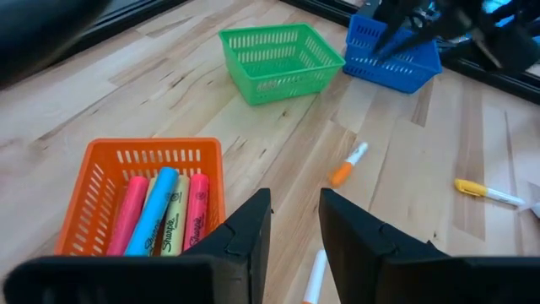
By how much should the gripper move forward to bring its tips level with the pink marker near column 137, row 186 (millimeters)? About 134 mm.
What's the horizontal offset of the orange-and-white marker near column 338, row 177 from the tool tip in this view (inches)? Right by 2.7 in.
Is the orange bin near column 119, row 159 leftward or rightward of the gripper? Left.
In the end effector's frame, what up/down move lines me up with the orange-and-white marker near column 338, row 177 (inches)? Down by 3.1 in.
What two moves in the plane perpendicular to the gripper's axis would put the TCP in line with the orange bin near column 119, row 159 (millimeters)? Left by 152 mm, then down by 34 mm.
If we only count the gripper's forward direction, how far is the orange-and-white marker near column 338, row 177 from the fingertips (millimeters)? About 195 mm.
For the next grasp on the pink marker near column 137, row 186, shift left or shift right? Left.
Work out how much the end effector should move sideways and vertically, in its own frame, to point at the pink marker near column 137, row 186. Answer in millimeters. Left by 137 mm, then down by 60 mm.
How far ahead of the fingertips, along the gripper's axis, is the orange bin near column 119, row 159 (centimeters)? About 13.8 cm.
